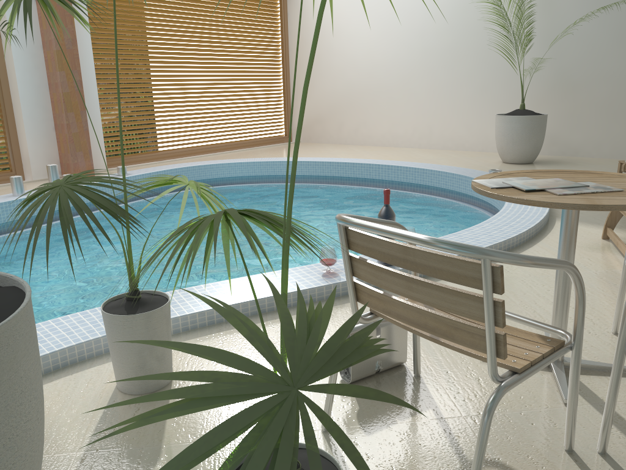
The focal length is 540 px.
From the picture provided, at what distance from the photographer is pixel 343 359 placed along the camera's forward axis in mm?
737

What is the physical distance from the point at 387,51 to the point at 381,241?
8481 millimetres

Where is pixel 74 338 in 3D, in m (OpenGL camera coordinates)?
(-1.01, -0.44, -2.29)

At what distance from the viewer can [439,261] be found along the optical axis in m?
1.36

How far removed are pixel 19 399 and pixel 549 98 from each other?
8196 millimetres

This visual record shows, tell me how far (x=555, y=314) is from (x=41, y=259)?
13.3 feet

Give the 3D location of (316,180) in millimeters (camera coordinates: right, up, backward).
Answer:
(48, 773, -7742)

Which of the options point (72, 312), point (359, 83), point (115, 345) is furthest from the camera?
point (359, 83)

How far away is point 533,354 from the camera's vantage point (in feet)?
4.81

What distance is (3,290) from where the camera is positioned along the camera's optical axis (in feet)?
4.27

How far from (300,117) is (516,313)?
212 cm

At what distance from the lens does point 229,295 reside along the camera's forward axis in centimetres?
273

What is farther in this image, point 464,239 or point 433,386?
point 464,239

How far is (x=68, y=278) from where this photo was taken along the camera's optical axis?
13.4 feet

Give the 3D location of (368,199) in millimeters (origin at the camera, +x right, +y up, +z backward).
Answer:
(669, 425, -6554)

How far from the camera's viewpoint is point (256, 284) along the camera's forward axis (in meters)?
2.86

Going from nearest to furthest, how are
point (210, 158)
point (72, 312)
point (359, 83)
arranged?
point (72, 312), point (210, 158), point (359, 83)

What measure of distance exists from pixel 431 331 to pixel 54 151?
6.83 metres

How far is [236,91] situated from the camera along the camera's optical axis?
10.0 metres

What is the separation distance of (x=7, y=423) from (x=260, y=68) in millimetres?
10014

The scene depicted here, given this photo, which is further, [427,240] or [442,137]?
[442,137]

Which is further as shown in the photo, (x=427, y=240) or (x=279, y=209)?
(x=279, y=209)

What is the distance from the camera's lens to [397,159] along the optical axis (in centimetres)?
808
